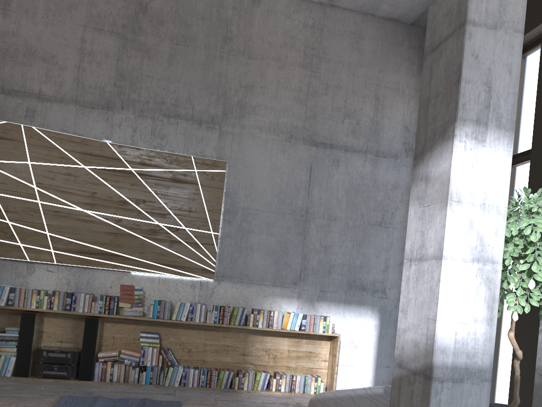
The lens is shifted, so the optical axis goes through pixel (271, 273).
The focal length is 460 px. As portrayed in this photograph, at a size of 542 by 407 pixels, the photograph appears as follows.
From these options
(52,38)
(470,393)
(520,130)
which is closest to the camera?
(470,393)

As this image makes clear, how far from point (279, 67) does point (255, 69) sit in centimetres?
32

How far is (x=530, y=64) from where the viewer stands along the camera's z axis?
511 cm

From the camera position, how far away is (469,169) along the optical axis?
281cm

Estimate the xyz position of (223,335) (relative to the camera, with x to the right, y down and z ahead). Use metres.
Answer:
(-0.60, 0.78, 5.91)

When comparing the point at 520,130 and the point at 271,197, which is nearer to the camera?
the point at 520,130

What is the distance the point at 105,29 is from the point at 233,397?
15.3 ft

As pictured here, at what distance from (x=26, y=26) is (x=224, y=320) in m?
4.17

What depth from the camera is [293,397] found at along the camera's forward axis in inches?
224

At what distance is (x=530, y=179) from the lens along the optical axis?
176 inches

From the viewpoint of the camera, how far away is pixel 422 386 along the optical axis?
2.86 metres

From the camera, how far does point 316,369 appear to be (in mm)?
6153

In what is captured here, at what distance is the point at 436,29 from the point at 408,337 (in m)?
2.10

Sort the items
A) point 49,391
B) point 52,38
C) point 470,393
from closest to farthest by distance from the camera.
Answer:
point 470,393, point 49,391, point 52,38

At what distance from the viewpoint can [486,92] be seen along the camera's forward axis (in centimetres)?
284

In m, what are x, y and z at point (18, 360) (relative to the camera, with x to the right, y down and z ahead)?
(-2.82, 0.97, 5.19)

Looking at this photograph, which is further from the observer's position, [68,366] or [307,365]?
[307,365]

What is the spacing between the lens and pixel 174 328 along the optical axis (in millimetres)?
5785

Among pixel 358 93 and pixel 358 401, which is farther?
pixel 358 93

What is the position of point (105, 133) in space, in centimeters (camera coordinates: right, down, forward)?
(-201, -170, 563)

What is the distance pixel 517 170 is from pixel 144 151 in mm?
4330

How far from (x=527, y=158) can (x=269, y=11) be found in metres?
3.68

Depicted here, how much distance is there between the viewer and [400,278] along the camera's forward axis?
640cm
